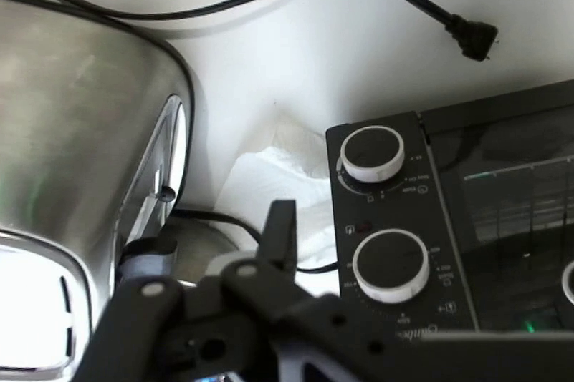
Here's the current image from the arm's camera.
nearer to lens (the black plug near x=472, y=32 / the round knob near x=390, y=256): the round knob
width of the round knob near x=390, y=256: 4.2 cm
